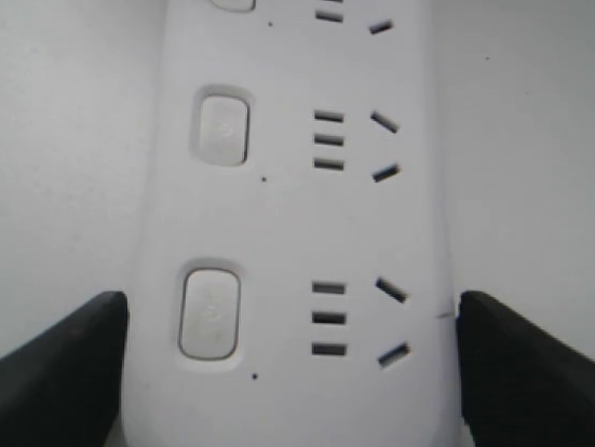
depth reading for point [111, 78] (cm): 14.4
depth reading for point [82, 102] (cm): 14.0
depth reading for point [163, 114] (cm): 12.0
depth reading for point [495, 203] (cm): 16.2
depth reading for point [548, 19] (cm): 18.9
